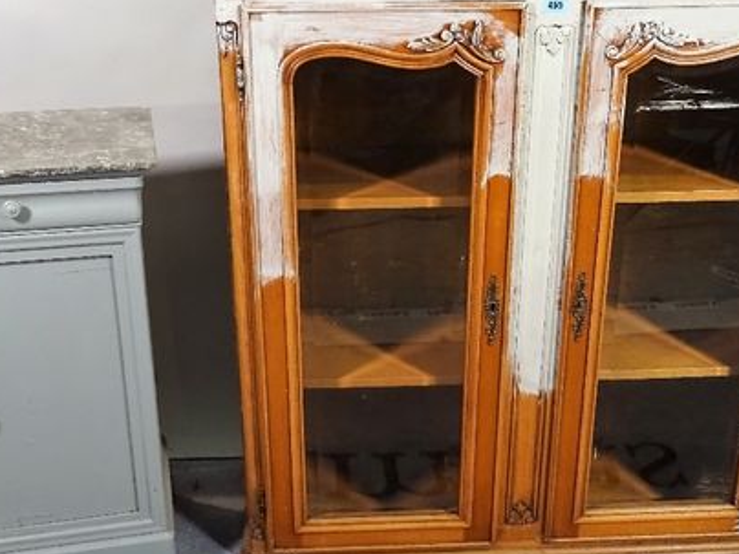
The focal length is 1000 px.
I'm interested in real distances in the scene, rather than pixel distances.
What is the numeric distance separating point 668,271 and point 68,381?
1188mm

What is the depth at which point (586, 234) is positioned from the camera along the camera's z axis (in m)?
1.82

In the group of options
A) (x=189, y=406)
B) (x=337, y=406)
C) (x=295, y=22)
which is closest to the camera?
(x=295, y=22)

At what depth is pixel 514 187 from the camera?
1.77 metres

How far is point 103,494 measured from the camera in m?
1.91

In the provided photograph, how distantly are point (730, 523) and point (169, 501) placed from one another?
1.16 meters

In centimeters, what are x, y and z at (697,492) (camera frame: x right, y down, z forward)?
(69, 45, 212)

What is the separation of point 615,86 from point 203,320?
3.69 ft

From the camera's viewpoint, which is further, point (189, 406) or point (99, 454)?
point (189, 406)

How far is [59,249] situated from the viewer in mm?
1704

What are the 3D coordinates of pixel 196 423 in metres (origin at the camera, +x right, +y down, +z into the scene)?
(-0.42, 0.36, 2.45)

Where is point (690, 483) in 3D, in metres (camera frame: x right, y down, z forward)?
(0.68, 0.44, 2.12)

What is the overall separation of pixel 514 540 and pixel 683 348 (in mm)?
530

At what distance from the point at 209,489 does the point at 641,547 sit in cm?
98

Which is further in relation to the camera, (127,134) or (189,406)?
(189,406)

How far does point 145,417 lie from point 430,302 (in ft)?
1.92

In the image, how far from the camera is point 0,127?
1860 mm

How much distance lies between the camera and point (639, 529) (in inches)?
82.7

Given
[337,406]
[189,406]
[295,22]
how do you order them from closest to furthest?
[295,22] < [337,406] < [189,406]

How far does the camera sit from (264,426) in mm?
1954

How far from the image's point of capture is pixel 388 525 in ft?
6.79

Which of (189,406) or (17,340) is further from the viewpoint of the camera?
(189,406)

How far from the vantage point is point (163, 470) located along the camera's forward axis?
78.3 inches
